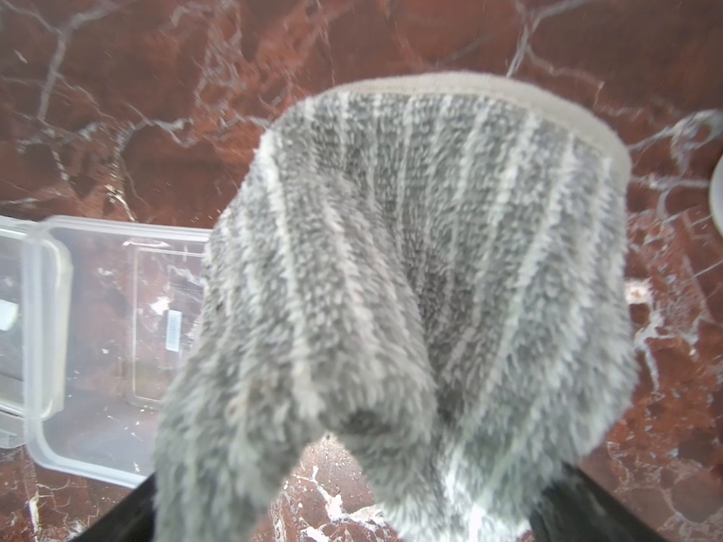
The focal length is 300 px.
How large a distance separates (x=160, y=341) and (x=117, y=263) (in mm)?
80

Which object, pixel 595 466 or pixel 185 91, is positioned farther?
pixel 185 91

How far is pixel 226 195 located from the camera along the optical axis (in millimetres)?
268

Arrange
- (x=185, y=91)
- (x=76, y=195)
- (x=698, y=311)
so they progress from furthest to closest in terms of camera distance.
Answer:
(x=76, y=195), (x=185, y=91), (x=698, y=311)

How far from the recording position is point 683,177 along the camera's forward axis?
0.21 metres

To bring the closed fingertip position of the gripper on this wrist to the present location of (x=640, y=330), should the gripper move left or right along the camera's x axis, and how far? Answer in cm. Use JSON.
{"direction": "right", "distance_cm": 20.2}

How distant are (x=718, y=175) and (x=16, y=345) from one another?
0.62m

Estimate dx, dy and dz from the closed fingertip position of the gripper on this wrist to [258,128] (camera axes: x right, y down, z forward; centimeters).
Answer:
(-8.8, -16.3, 16.4)

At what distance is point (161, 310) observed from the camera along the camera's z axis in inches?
11.26

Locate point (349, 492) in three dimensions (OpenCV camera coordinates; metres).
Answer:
(-0.010, 0.181, 0.266)

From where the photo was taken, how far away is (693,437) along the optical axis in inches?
8.56

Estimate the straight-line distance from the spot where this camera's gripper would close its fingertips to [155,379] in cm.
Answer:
28.2

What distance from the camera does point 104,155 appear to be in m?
0.29

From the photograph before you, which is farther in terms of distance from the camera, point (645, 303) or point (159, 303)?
point (159, 303)

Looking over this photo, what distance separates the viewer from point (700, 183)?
20.7 centimetres

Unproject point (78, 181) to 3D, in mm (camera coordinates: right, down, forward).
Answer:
(-268, -79, 293)

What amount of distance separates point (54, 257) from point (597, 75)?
0.48 m

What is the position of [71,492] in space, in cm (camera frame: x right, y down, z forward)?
(-30.2, 21.5, 31.9)

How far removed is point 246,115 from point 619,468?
0.40 metres

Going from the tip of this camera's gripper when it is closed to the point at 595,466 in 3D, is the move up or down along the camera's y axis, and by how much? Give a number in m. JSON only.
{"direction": "down", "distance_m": 0.088}

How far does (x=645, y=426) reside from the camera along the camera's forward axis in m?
0.22

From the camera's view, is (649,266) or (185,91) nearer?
(649,266)

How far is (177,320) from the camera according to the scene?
0.28 m

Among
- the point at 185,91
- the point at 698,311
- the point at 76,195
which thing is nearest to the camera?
the point at 698,311

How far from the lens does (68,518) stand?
1.057 ft

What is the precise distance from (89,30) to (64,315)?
0.25 m

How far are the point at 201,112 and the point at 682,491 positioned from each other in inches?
18.55
